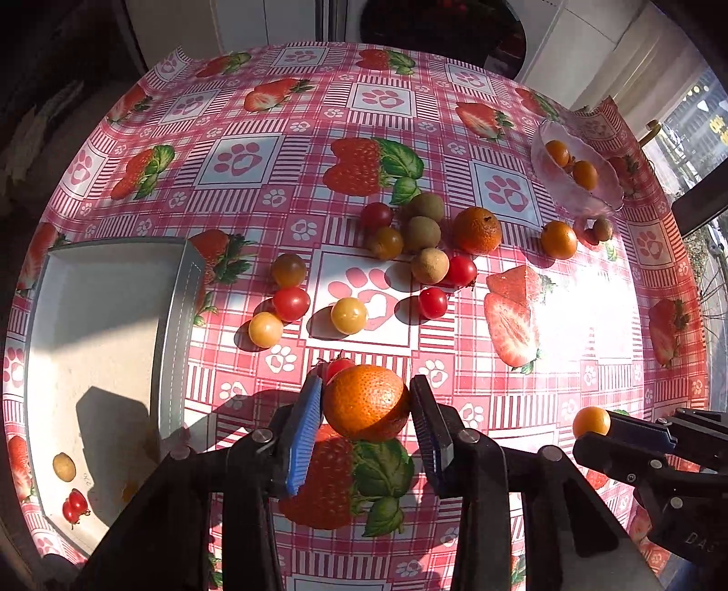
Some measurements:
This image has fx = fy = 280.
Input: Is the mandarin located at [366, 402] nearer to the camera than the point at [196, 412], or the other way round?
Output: the mandarin located at [366, 402]
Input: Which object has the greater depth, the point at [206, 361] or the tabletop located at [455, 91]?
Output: the tabletop located at [455, 91]
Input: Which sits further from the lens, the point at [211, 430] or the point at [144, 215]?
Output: the point at [144, 215]
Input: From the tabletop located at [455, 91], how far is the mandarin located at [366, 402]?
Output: approximately 15.6 inches
